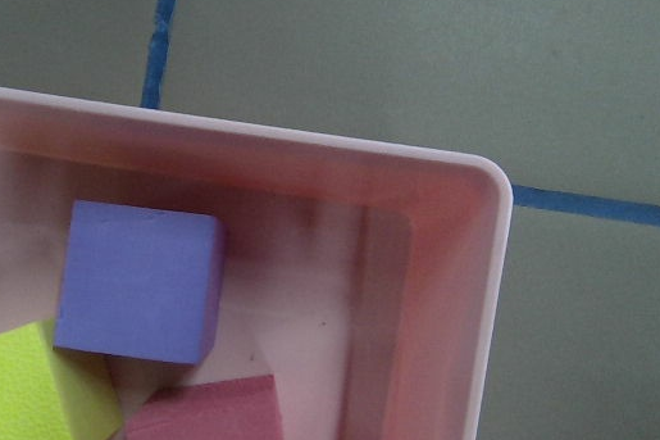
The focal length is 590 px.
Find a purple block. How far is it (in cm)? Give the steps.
Location: (142, 268)
Edge pixels: (132, 355), (150, 209)
Size in pixels = √((150 − 132)² + (355 − 209)²) = 147 px
Actual size ≈ 6.1 cm
Distance = focal length × actual size / size in pixels = 590 × 6.1 / 147 = 24.5 cm
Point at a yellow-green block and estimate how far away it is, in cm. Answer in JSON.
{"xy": [14, 409], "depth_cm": 24.1}
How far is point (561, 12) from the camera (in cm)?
30.3
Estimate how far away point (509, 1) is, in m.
0.305
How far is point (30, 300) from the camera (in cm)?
30.7
